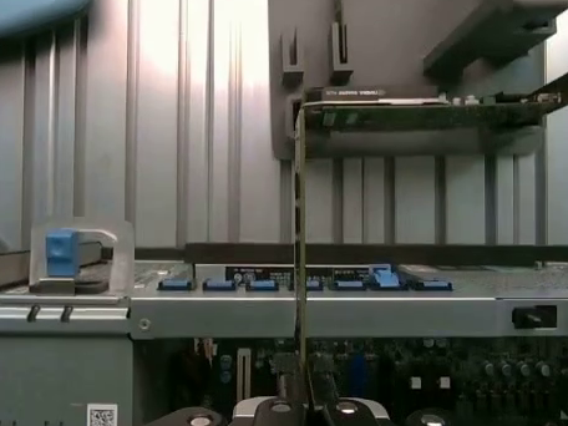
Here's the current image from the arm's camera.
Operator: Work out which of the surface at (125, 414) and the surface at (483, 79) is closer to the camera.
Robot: The surface at (125, 414).
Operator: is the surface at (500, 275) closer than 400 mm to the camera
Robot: Yes.
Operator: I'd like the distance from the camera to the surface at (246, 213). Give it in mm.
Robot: ~373 mm.
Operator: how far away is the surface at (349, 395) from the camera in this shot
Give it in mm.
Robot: ~352 mm.
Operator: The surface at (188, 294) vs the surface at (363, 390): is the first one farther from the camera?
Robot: No.
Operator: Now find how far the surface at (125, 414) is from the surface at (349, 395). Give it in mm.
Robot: ~189 mm.
